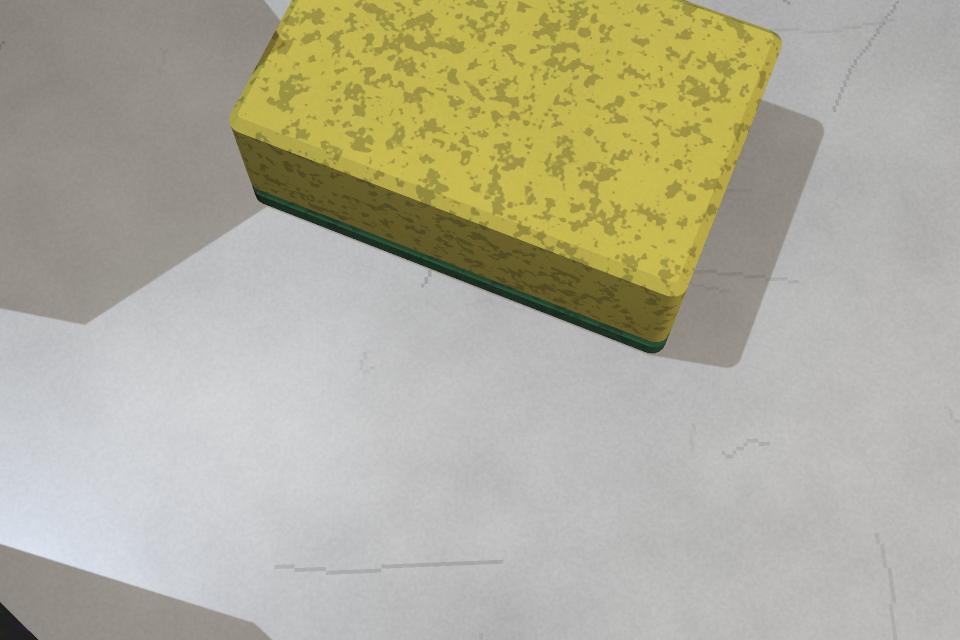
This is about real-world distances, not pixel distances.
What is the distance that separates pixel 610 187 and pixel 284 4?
98 millimetres

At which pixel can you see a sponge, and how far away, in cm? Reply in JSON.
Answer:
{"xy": [513, 141], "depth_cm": 25.7}

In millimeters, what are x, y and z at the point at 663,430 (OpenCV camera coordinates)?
(36, 22, 274)

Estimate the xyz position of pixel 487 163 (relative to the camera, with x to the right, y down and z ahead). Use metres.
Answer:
(0.001, -0.029, 0.255)

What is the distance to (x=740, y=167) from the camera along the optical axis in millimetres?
294

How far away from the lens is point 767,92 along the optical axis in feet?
0.985

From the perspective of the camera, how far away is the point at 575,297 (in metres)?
0.267

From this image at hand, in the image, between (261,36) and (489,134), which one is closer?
(489,134)

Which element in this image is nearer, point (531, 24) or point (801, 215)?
point (531, 24)

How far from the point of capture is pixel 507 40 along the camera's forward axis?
264 millimetres

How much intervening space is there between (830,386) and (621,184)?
2.49 inches

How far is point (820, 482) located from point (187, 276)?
0.135m

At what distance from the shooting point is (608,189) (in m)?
0.254

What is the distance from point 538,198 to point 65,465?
0.352ft

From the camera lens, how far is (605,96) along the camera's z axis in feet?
0.854

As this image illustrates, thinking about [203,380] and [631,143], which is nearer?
[631,143]

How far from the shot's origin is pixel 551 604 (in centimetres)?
26.2

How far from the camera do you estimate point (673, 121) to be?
25.8 cm
